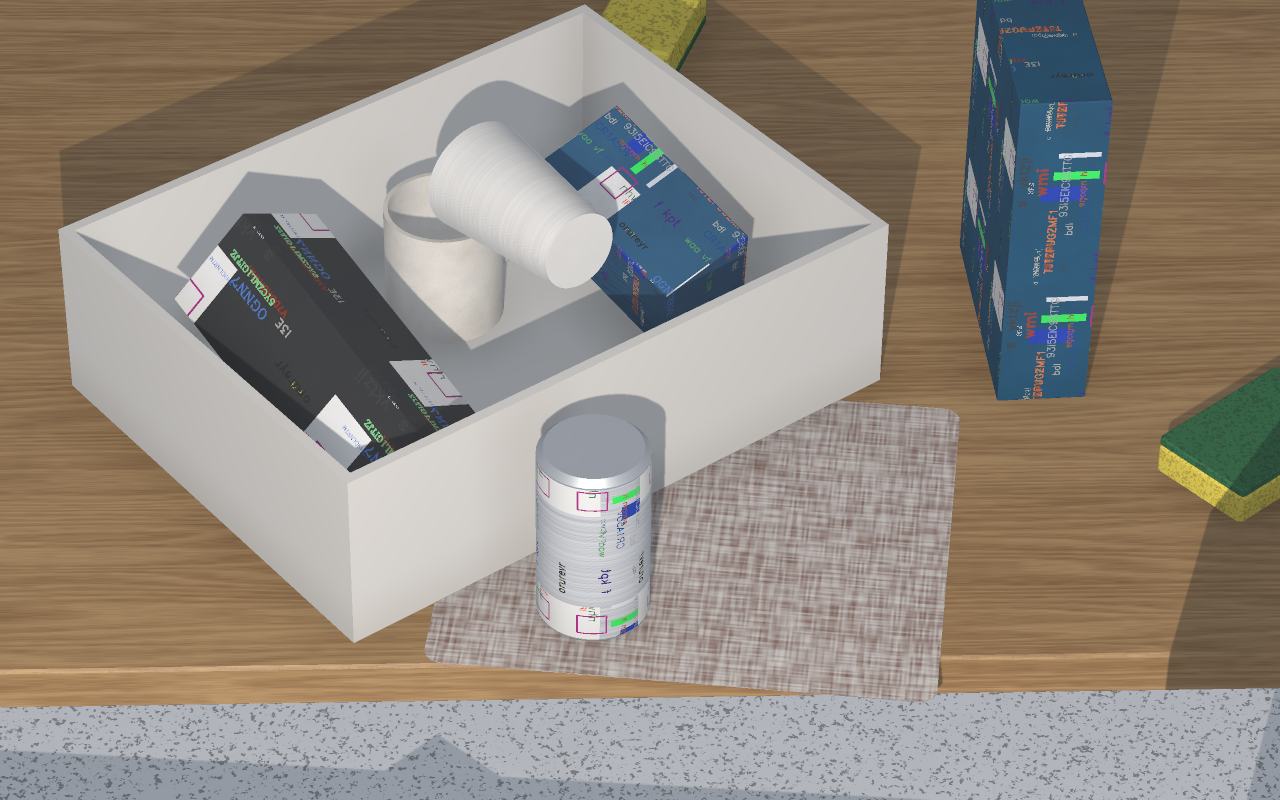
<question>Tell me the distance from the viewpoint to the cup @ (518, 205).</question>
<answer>2.64 m</answer>
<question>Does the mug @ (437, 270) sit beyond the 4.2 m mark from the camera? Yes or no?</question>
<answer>no</answer>
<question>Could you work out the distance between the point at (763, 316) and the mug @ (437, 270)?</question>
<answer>0.22 m</answer>
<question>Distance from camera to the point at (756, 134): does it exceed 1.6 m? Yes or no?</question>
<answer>yes</answer>
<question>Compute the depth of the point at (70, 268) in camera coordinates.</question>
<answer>2.66 m</answer>
